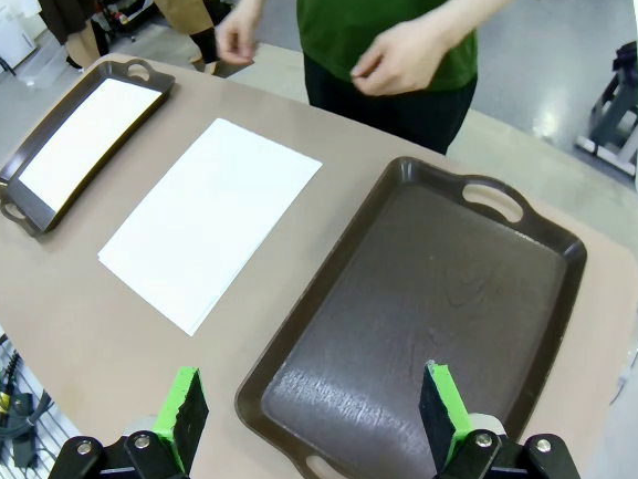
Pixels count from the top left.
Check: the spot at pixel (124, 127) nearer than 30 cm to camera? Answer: No
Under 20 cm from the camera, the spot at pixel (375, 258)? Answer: No
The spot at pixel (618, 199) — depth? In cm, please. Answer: The spot at pixel (618, 199) has a depth from the camera of 146.2 cm.
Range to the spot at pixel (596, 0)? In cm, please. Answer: The image puts the spot at pixel (596, 0) at a depth of 222.6 cm.
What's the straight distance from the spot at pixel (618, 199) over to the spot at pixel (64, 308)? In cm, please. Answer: In the real scene, the spot at pixel (618, 199) and the spot at pixel (64, 308) are separated by 203.5 cm, point to point.
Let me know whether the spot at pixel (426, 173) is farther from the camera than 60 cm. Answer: No
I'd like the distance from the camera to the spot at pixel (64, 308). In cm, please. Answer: The spot at pixel (64, 308) lies at roughly 50.3 cm from the camera.
